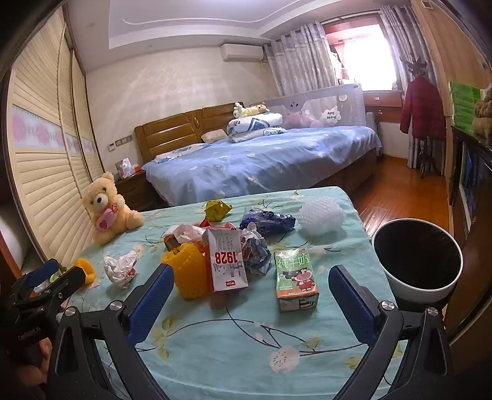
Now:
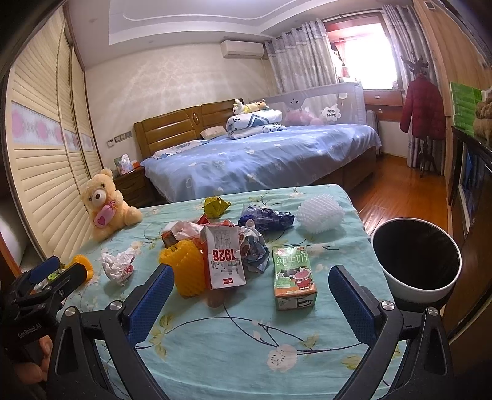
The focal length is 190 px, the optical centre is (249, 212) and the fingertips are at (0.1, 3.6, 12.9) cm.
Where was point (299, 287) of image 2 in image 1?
[301, 289]
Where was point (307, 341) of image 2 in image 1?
[309, 342]
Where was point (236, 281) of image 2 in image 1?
[238, 283]
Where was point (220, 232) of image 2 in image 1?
[222, 235]
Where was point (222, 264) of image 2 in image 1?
[224, 266]
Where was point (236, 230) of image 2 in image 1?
[238, 233]
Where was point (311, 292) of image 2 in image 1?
[313, 293]
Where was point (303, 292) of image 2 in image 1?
[305, 294]
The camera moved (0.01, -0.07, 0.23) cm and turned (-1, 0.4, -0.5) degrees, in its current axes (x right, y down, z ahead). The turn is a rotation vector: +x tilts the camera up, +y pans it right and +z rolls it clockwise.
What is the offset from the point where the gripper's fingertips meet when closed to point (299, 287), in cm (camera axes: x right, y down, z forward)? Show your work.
Match in image 1: (301, 289)
Lens distortion: small
With the camera's turn undone = (301, 289) rotated by (1, -0.4, 0.5) degrees = (299, 285)
Shift in y = 285 − 287 = -2 px, too small to triangulate
Estimated depth ≈ 18.9 cm
Right of the camera ≈ 5.4 cm
Down from the camera ≈ 8.1 cm
From the fingertips = (right, down, depth) − fingertips = (5.4, 8.1, 18.9) − (0.1, 3.6, 12.9) = (5.3, 4.5, 6.0) cm
If I closed now, would that point be between the fingertips? no
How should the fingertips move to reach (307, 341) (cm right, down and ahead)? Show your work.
Match in image 1: (309, 342)
Lens distortion: too large to triangulate
Estimated depth ≈ 15.6 cm
Right of the camera ≈ 6.0 cm
Down from the camera ≈ 13.2 cm
From the fingertips = (right, down, depth) − fingertips = (6.0, 13.2, 15.6) − (0.1, 3.6, 12.9) = (5.9, 9.6, 2.7) cm
If I closed now, would that point be between the fingertips? no
